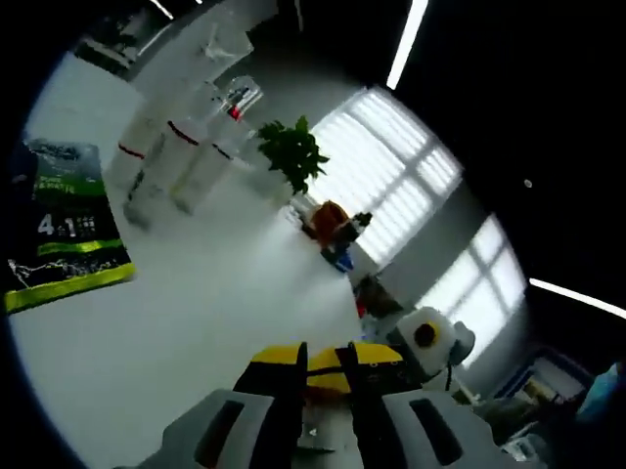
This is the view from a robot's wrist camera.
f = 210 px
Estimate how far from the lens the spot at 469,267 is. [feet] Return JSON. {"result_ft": 7.2}
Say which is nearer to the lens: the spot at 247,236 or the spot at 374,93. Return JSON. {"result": "spot at 247,236"}
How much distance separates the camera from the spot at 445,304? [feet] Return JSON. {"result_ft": 7.3}
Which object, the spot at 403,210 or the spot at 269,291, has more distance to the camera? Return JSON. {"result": "spot at 403,210"}
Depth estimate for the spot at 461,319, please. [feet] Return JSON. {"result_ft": 7.2}
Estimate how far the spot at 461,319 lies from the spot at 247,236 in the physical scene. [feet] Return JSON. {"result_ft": 9.5}
